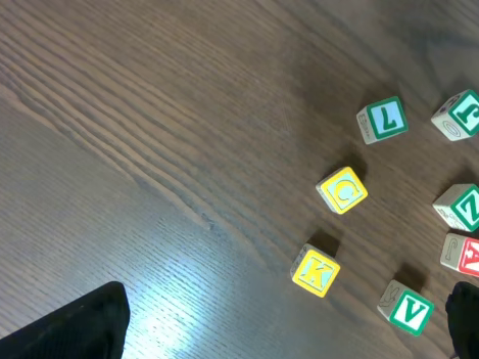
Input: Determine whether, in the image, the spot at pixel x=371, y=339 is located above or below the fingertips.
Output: The spot at pixel x=371, y=339 appears below the fingertips in the image.
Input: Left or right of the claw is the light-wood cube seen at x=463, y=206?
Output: Right for the light-wood cube seen at x=463, y=206.
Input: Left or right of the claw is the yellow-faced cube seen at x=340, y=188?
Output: Right for the yellow-faced cube seen at x=340, y=188.
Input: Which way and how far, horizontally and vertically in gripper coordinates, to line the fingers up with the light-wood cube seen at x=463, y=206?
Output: The gripper should go 15 centimeters right and 7 centimeters down.
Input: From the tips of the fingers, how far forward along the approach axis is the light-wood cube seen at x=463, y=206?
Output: 17 centimeters or so.
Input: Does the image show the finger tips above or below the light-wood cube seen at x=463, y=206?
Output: The finger tips appear below the light-wood cube seen at x=463, y=206 in the image.
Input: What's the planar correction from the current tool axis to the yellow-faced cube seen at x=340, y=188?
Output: Shift 5 centimeters right and 5 centimeters down.
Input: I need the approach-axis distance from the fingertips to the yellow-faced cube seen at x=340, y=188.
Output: Something like 17 centimeters.
